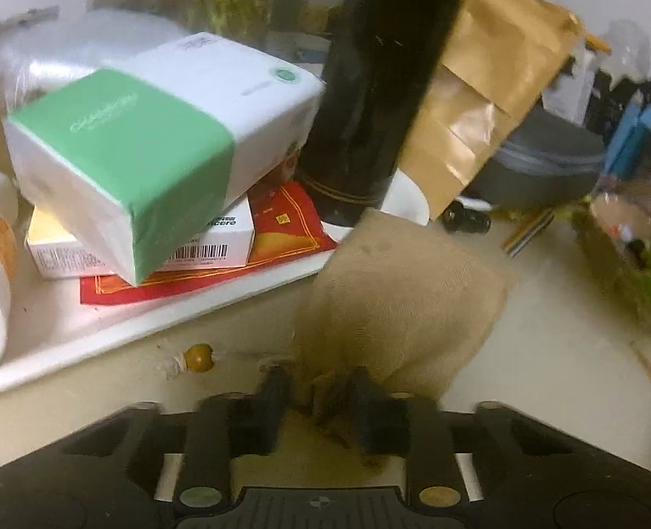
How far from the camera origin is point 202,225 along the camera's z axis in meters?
0.17

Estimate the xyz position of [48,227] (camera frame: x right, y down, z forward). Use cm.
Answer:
(-12.5, -1.8, 15.1)

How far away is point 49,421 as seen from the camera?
0.12 meters

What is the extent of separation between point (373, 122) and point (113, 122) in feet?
0.46

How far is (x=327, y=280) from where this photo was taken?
0.519ft

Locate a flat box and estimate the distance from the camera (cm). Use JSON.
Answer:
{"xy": [219, 243], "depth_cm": 18.4}

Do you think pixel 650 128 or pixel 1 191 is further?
pixel 650 128

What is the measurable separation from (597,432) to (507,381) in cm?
7.4

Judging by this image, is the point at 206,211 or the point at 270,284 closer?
the point at 206,211

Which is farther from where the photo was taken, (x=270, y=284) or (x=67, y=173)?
(x=270, y=284)

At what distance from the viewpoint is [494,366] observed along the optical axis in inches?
8.22

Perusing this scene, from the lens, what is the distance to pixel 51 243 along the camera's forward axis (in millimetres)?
149

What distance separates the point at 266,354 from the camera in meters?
0.17

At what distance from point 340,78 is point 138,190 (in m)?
0.14

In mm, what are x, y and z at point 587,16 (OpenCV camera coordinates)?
(822, -792, 888)

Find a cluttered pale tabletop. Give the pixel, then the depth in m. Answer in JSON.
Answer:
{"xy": [566, 334], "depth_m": 0.246}

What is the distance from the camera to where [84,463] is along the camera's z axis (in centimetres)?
6.0

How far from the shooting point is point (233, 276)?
0.643 ft

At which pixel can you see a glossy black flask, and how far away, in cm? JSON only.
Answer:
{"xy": [388, 84], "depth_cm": 20.2}

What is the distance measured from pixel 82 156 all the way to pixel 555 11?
1.005 feet
